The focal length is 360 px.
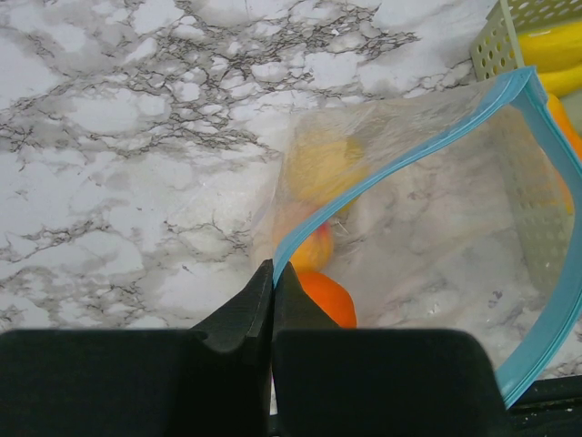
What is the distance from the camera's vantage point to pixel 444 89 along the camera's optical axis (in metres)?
0.381

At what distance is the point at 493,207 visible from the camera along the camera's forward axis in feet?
1.226

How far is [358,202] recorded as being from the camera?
380mm

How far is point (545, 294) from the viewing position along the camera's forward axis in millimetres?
357

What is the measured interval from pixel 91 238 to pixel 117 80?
0.179 m

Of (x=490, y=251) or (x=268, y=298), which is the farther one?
(x=490, y=251)

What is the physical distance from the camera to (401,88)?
0.382m

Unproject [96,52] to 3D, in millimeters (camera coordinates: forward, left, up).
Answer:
(399, 223, 193)

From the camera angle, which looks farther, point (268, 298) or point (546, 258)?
point (546, 258)

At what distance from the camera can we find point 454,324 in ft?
1.219

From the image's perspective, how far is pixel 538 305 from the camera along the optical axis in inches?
14.50

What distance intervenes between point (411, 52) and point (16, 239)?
484mm

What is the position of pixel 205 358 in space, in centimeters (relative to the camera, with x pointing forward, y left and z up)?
(4.1, 1.0, -1.6)

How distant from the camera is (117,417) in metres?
0.028

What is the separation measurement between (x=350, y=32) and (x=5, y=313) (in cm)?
49.3

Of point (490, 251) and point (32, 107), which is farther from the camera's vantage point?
point (32, 107)

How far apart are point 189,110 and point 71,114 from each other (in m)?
0.136
